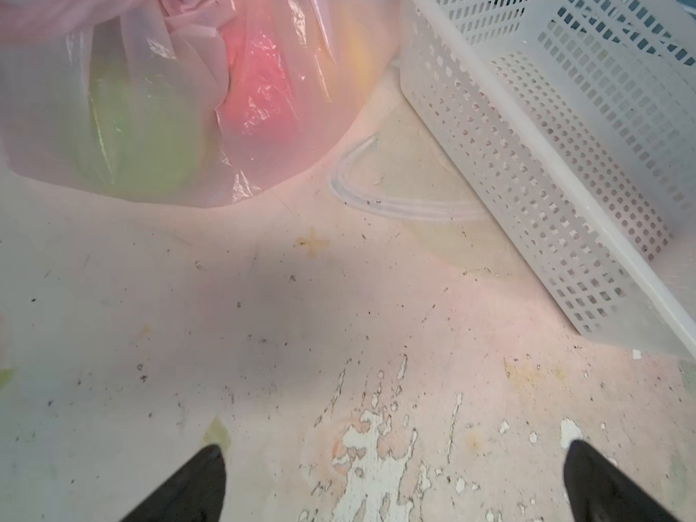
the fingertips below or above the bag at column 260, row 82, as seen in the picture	Below.
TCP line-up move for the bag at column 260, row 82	Left: 8 centimeters, up: 8 centimeters.
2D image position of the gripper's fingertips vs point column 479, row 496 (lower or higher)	Higher.
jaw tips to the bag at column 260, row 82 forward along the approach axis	17 centimeters.
